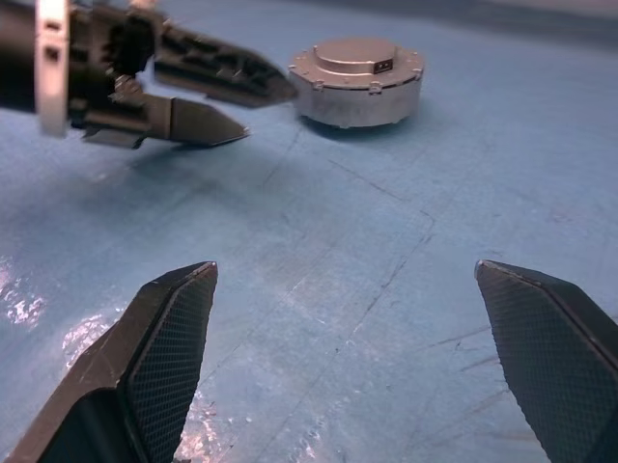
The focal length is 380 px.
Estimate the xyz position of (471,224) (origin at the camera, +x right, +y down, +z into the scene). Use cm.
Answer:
(8.4, -0.4, 19.3)

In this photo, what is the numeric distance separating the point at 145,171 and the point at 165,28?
90 millimetres

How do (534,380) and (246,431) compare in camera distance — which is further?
(246,431)

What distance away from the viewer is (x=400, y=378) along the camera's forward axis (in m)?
0.135

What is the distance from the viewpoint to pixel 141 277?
0.174m

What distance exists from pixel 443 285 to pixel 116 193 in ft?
0.608

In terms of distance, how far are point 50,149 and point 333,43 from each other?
0.209 meters

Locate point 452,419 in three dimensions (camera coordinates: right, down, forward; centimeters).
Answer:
(4.8, 6.1, 12.4)

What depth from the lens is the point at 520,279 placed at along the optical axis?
0.083 m

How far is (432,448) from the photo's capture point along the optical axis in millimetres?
118

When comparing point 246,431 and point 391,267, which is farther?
point 391,267

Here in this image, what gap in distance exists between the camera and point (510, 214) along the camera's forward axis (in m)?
0.198

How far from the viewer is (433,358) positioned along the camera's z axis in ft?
0.462

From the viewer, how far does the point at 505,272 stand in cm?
8.9

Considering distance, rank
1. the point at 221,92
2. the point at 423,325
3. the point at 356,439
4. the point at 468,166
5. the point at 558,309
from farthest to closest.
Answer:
the point at 468,166 > the point at 221,92 > the point at 423,325 > the point at 356,439 > the point at 558,309

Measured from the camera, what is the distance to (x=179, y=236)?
193 mm

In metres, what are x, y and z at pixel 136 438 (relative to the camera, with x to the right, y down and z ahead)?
(-0.027, 0.033, 0.061)

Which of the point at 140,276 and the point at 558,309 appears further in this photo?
the point at 140,276

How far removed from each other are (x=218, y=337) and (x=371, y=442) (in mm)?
67

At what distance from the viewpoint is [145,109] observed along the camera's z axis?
190 millimetres

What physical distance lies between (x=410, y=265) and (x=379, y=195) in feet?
0.175

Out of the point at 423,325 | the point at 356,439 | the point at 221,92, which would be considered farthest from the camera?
the point at 221,92
